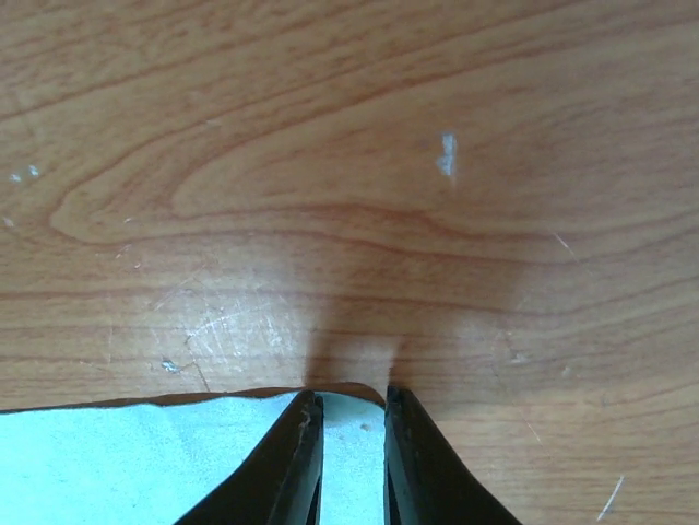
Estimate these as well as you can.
Operator: How much distance separates the camera from the point at (434,225) (inches)? Number only.
Robot: 3.0
Operator: Tell me the distance from the viewpoint to the point at (134,66). Report lengths in inches. Number only.
Robot: 2.7
Operator: Depth to the point at (634,233), please. Report lengths in inches. Number only.
Robot: 2.9
Operator: Estimate the true distance between the point at (177,319) and the point at (455,319). Report lengths in inches. Number only.
Robot: 2.3
Operator: depth from camera for the point at (455,319)
Report lengths in inches. Number only.
Robot: 3.3
Operator: Where along the depth axis is the point at (177,319), counting from the camera (inches)? Number only.
Robot: 3.6
Operator: How far is the point at (634,233) located from the point at (175,315) (inches)? Number only.
Robot: 3.5
Operator: does the point at (162,374) sit further than 3 in away from the lens
Robot: Yes
